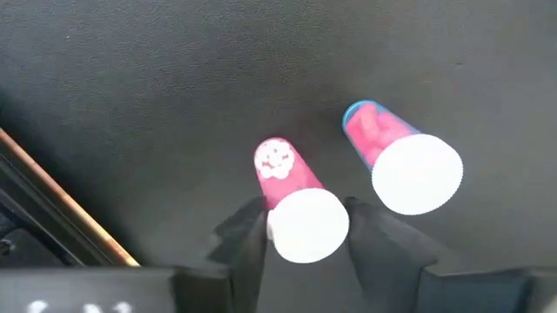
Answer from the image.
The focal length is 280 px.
(1) Quick one: depth of the spot at (445, 205)?
Solution: 6.7 in
(2) Along the viewing direction, how far away is the spot at (304, 183)?
Solution: 3.8 in
(3) Relative to the camera, is the spot at (456, 244) nearer than the spot at (49, 188)? Return a boolean.
Solution: False
(4) From this vantage point, how far off is the spot at (148, 40)?
Solution: 4.9 in
